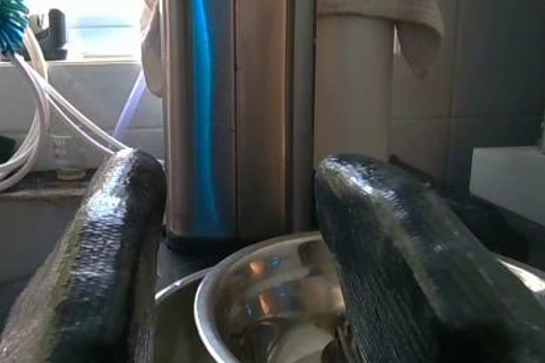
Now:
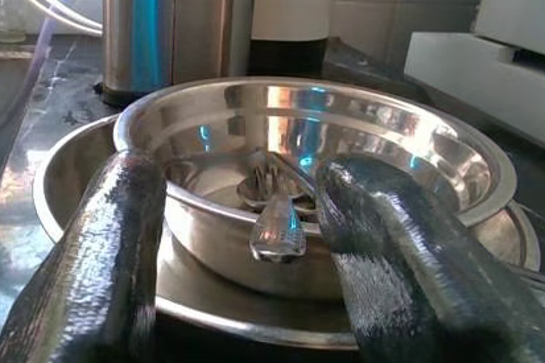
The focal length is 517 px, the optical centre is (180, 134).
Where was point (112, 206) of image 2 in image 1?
on the gripper
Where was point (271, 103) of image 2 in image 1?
hidden
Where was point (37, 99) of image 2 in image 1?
hidden
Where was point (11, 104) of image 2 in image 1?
hidden
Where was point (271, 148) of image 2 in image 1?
hidden
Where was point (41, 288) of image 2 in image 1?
on the gripper
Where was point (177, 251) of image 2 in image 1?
out of view
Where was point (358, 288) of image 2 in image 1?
on the gripper
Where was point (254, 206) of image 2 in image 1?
out of view
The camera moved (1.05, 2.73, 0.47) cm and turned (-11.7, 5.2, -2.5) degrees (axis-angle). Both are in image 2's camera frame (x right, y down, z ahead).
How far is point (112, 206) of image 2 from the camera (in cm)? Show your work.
Same point in image 1: it moves with the camera, so can't triangulate
Depth by eye ≈ 7.4 cm
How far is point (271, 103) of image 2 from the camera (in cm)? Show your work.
Same point in image 1: hidden, so can't triangulate
Depth by eye ≈ 24.9 cm
